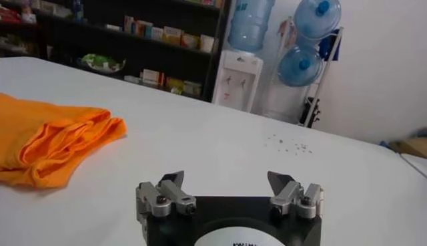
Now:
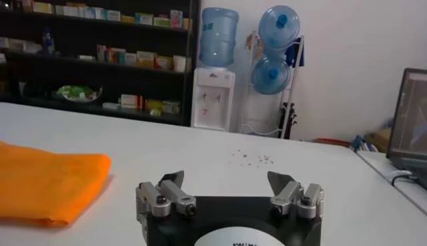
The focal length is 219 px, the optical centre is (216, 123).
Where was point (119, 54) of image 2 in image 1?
[146, 27]
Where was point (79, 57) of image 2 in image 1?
[106, 27]
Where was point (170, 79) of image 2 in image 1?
[194, 59]
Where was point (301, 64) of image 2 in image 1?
[335, 58]
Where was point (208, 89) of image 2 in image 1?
[233, 73]
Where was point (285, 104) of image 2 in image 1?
[311, 99]
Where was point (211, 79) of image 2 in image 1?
[238, 63]
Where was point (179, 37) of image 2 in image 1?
[210, 16]
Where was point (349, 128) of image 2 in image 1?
[374, 133]
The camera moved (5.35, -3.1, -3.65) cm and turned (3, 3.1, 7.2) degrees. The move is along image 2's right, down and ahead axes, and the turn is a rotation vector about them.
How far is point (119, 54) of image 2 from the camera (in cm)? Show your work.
Same point in image 1: (146, 27)
Lens distortion: small
Without the rotation = (146, 27) rotated by (-3, -3.1, -7.2) degrees = (123, 49)
Shift in y = 49 − 54 = -5 px, too small to triangulate
Estimated depth ≈ 187.7 cm
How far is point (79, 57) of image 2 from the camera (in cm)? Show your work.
Same point in image 1: (106, 27)
Lens distortion: small
Without the rotation = (106, 27) rotated by (-3, -3.1, -7.2) degrees = (82, 53)
Shift in y = 53 − 57 = -4 px, too small to triangulate
Estimated depth ≈ 183.3 cm
